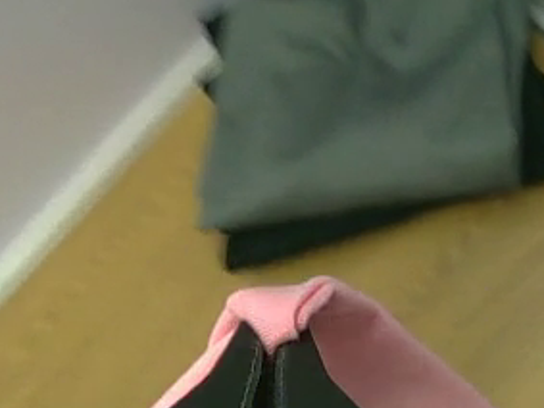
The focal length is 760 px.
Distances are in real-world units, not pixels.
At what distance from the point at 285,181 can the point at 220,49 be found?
151 mm

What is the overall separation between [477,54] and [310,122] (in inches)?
4.93

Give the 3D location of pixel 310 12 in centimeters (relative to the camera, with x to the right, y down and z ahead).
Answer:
(3.1, -14.8, 59.0)

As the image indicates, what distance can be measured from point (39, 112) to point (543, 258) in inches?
17.17

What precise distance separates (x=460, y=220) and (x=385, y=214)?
0.052 meters

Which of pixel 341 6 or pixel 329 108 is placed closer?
pixel 329 108

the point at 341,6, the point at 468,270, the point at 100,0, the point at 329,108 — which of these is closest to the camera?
the point at 468,270

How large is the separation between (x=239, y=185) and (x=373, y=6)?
0.168 m

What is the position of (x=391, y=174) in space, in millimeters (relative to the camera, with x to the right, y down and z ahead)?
(78, -19, 490)

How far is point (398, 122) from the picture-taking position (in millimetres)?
494

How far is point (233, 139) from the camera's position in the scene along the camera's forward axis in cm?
57.9

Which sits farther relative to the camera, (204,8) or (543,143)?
(204,8)

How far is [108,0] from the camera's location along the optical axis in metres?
0.633

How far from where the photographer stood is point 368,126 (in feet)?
1.655

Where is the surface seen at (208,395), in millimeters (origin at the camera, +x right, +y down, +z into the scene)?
(-8, 26, 102)

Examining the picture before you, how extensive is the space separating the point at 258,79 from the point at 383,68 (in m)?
0.103

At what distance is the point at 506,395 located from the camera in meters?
0.468

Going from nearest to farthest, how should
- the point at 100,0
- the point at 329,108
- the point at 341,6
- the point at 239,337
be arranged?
the point at 239,337 → the point at 329,108 → the point at 341,6 → the point at 100,0

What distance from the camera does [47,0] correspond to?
605 mm

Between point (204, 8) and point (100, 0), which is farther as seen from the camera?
point (204, 8)

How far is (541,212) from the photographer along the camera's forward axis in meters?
0.496

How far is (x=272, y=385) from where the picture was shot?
0.356ft

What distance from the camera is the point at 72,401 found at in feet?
2.111
